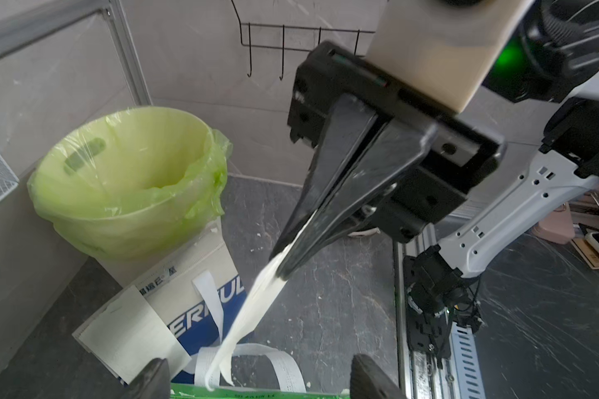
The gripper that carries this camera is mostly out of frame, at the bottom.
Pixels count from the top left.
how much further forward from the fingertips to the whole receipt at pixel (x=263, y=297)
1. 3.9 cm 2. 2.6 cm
1. 3.9 cm
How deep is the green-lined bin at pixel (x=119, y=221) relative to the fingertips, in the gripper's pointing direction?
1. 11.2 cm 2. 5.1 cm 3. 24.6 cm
3. 24.6 cm
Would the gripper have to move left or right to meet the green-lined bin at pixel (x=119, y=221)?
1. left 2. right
1. left
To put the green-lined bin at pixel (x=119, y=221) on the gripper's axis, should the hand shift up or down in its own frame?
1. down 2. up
1. down
